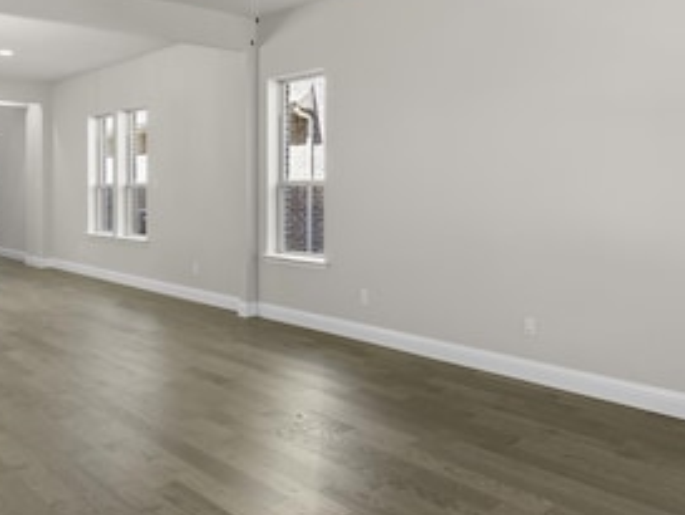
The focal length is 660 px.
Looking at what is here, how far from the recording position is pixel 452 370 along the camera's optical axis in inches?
186

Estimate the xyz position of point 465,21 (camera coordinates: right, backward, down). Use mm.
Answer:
(878, -4500, -1687)

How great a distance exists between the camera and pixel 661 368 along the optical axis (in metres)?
3.79

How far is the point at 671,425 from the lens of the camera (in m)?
3.64

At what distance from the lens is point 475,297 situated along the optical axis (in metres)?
4.70

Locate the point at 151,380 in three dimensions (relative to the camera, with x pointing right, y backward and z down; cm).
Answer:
(-125, -455, 78)

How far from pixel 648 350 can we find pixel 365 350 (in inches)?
84.9

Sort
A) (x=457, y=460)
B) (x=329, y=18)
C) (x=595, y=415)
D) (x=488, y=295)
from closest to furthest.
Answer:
(x=457, y=460) < (x=595, y=415) < (x=488, y=295) < (x=329, y=18)

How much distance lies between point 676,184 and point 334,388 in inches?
93.9

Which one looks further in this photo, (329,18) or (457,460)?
(329,18)

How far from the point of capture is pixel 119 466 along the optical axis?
127 inches

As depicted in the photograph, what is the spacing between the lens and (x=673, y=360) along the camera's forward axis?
3724 mm

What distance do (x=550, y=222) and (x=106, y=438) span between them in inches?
112

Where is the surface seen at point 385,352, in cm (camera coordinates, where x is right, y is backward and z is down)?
(34, -520, 70)

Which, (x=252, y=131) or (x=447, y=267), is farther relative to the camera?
(x=252, y=131)

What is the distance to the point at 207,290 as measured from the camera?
24.0ft

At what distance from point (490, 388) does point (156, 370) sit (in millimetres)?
2290

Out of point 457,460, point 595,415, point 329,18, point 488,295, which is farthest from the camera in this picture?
point 329,18

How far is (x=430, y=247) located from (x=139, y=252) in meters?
4.69

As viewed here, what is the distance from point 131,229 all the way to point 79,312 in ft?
6.99

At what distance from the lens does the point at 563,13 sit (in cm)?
396

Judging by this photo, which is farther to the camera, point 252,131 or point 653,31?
point 252,131

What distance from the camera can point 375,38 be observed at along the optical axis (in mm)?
5170
